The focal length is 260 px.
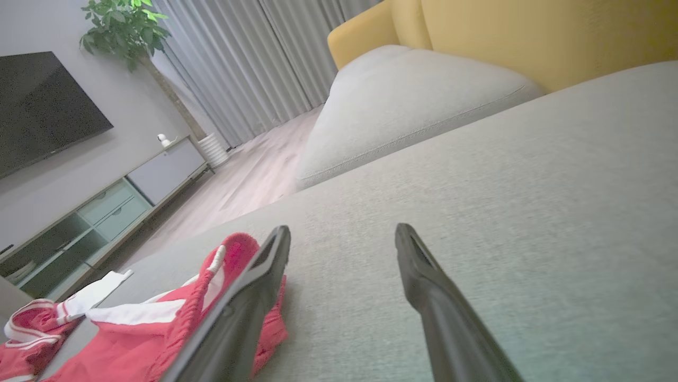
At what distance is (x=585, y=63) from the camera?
40.0 centimetres

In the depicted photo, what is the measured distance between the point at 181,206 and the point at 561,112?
2.76 m

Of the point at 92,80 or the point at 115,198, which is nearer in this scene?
the point at 115,198

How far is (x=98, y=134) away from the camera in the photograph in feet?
7.16

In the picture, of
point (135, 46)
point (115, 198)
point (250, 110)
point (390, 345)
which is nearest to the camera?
point (390, 345)

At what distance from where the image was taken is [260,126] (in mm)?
3733

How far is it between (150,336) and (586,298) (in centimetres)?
32.7

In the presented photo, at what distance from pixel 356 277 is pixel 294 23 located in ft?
12.02

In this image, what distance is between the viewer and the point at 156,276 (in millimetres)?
399

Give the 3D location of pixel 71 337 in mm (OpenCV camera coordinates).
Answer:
(-408, 189, 375)

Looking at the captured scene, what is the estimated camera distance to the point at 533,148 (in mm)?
236

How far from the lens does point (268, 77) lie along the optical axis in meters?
3.37

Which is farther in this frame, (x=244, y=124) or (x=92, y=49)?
(x=244, y=124)

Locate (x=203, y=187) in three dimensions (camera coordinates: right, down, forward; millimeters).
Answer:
(-1388, -255, 2657)

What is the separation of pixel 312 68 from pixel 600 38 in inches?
133.44

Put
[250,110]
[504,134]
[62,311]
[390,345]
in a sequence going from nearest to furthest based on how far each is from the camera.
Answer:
[390,345] < [504,134] < [62,311] < [250,110]

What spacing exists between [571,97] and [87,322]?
28.61 inches

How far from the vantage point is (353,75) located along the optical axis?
1387mm

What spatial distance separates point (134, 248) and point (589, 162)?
2.62 meters

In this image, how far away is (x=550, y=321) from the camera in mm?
128

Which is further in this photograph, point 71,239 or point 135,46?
point 135,46

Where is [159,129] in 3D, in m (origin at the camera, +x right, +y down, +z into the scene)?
(-2.001, -0.921, 2.863)

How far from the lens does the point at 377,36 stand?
229.7 centimetres
